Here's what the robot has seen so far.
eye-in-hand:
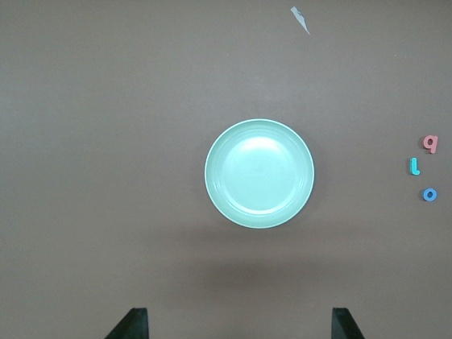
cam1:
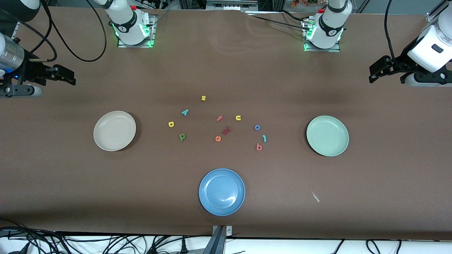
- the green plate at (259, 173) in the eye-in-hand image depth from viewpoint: 58.0 centimeters.
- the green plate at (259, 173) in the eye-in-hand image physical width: 19.6 centimeters.
